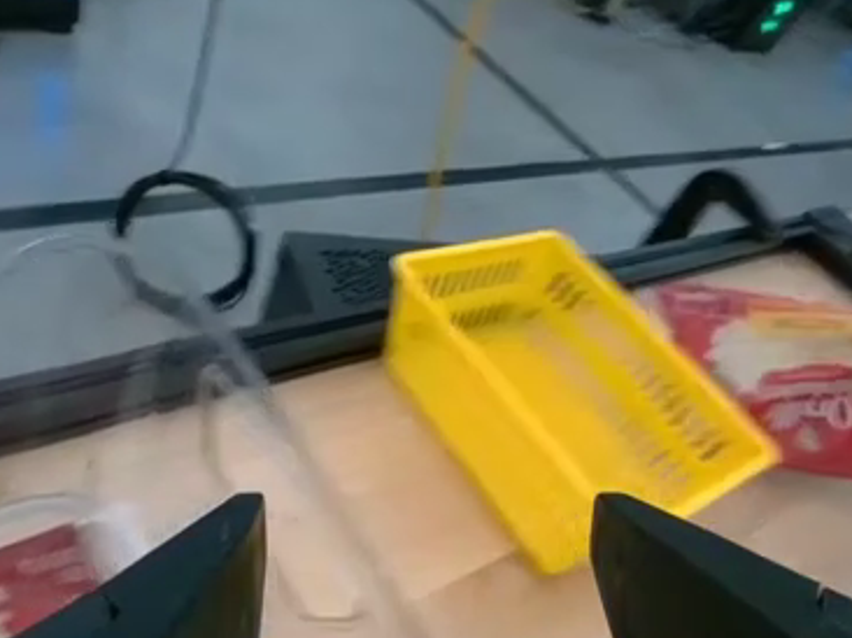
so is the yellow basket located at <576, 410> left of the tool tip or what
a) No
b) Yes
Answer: a
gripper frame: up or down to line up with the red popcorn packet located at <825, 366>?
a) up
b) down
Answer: b
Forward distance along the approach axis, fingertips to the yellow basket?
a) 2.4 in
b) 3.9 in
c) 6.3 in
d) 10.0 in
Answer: d
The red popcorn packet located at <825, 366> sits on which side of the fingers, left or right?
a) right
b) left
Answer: a
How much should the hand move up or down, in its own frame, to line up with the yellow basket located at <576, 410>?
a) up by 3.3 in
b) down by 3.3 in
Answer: b
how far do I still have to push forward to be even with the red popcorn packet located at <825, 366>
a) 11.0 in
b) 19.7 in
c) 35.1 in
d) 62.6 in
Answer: a
